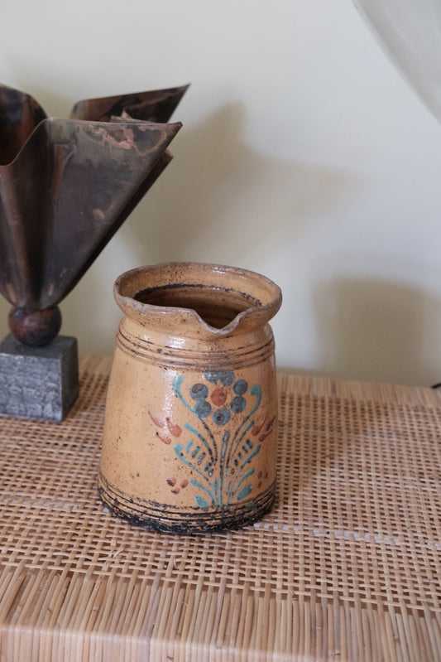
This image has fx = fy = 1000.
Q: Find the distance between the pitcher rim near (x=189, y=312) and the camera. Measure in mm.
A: 663 mm
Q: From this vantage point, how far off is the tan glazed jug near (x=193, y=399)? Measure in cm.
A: 68.3 cm
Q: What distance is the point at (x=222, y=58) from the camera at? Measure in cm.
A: 90.5 cm
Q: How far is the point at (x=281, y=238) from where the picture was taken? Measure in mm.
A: 969 mm
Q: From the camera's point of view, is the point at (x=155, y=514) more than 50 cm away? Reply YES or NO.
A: YES
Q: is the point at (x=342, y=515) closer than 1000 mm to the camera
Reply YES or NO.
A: YES
